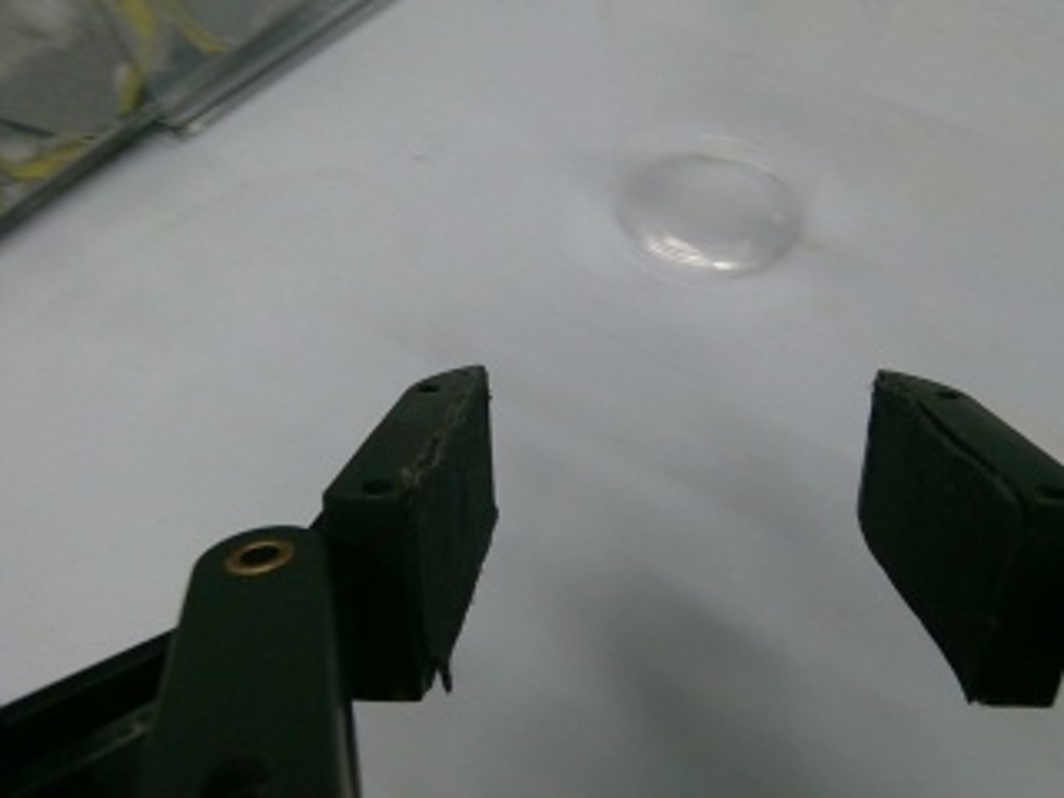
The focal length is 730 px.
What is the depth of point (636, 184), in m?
0.196
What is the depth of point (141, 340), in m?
0.165
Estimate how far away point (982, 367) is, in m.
0.165
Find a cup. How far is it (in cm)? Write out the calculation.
Location: (709, 211)
Endpoints: (616, 207), (802, 207)
Span in pixels = 802 - 616 = 186 px
Real span ≈ 5.0 cm
Depth = focal length * real span / span in pixels = 730 * 5.0 / 186 = 19.6 cm
